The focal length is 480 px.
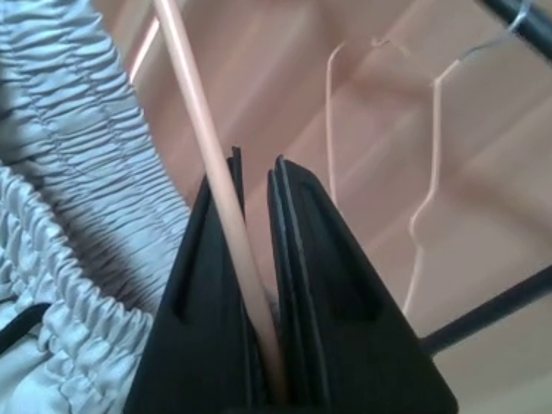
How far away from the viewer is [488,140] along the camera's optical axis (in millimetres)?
607

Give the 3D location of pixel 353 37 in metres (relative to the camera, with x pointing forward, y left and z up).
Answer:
(0.608, -0.096, 0.214)

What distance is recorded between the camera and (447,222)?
0.681 m

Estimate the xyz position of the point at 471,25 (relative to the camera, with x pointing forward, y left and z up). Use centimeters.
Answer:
(55.9, -22.1, 20.6)

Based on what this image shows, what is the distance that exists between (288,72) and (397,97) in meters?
0.150

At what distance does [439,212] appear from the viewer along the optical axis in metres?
0.679

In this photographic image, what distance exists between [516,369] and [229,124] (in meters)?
0.574

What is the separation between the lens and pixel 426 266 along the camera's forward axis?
0.728 meters

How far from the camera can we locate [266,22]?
63.9 cm

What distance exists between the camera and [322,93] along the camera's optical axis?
26.12 inches

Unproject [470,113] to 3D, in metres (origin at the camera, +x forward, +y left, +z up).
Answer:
(0.605, -0.235, 0.114)

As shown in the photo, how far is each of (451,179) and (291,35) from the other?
284 millimetres

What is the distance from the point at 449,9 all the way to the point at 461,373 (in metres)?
0.564

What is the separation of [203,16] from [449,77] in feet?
1.133

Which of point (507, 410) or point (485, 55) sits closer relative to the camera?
point (485, 55)

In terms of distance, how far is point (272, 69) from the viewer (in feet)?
2.205

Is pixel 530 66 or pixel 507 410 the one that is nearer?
pixel 530 66

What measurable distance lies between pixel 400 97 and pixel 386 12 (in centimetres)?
10.9

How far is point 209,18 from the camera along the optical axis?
675 millimetres

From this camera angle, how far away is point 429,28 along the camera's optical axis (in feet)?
1.883
